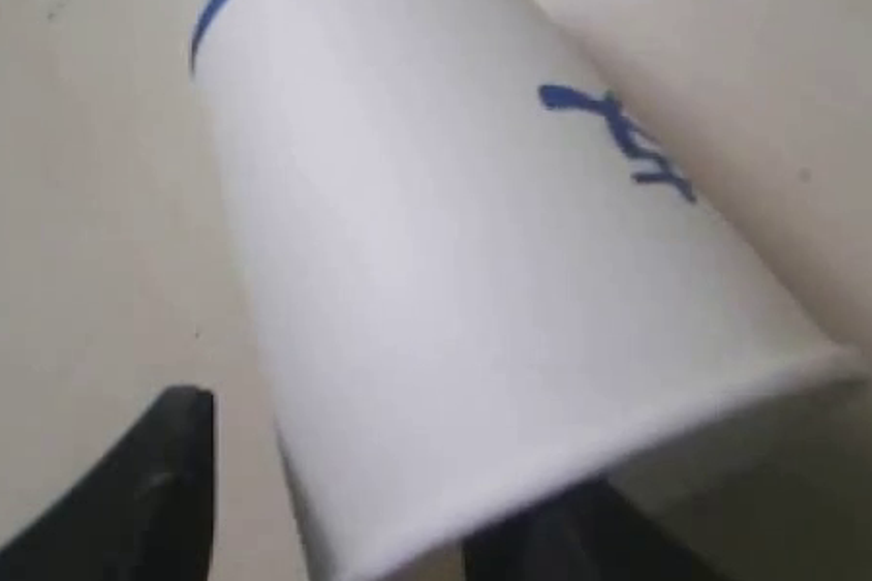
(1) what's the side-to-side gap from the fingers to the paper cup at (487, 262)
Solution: Right by 14 mm
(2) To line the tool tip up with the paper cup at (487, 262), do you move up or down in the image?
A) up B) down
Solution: A
